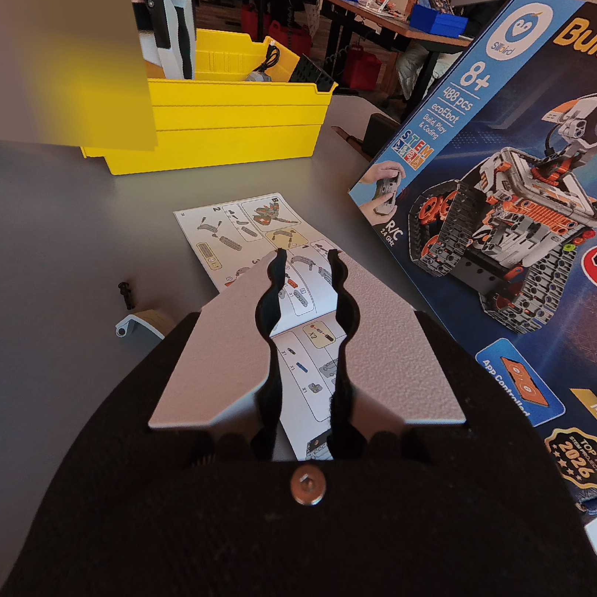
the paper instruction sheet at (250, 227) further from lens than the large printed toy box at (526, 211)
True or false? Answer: true
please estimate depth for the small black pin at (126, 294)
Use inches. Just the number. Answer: 9.4
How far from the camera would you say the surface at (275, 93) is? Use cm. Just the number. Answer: 33.1
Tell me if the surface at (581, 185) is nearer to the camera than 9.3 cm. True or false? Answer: false
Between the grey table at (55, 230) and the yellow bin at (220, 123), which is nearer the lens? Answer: grey table
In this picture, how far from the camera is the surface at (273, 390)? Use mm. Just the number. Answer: 78
